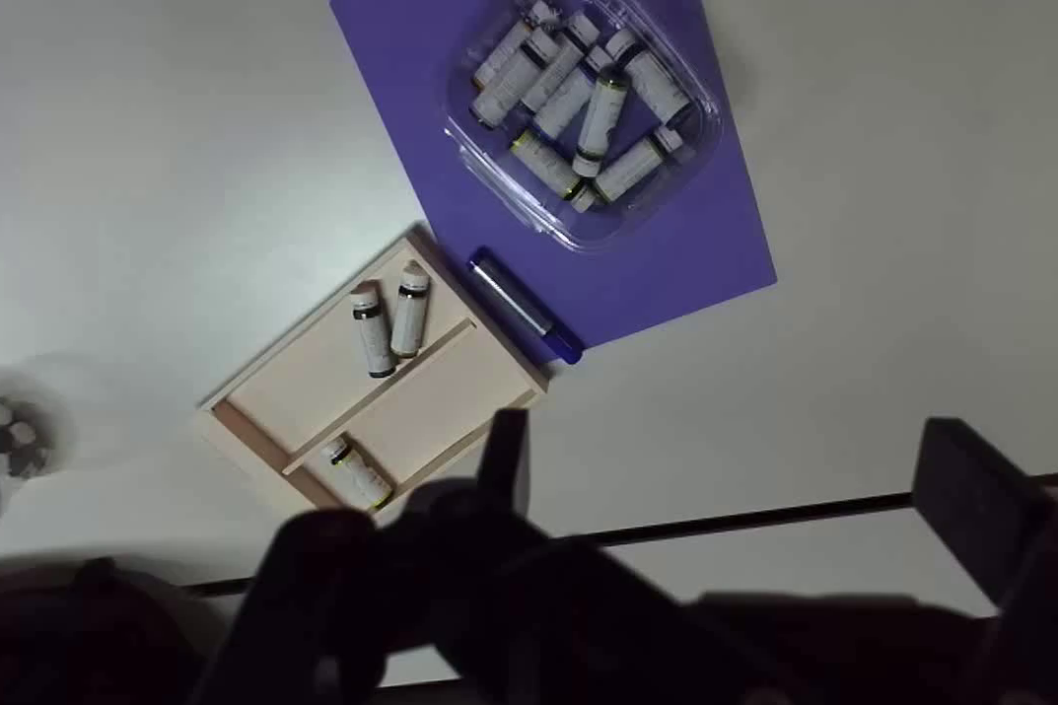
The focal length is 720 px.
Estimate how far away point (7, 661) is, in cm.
66.7
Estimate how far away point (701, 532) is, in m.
0.729
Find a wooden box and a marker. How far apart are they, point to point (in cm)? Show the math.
Wooden box: pixel (305, 395), depth: about 66.4 cm
Marker: pixel (493, 277), depth: about 60.5 cm
Difference across the image: about 20.8 cm
Depth difference = 66.4 - 60.5 = 5.9 cm
Distance = sqrt(difference across the image^2 + depth difference^2) = sqrt(20.8^2 + 5.9^2) = 21.6 cm
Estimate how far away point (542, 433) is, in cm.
68.4
